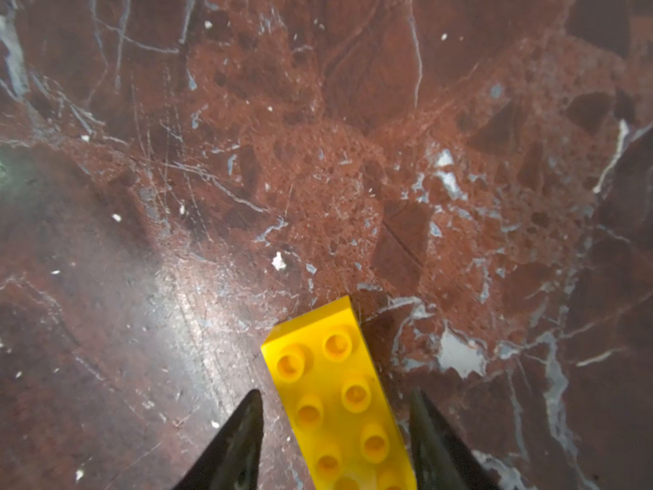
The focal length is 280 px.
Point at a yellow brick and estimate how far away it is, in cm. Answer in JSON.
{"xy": [316, 356], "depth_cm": 9.1}
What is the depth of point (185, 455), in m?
0.112
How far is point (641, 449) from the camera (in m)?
0.111
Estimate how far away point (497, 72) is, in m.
0.106
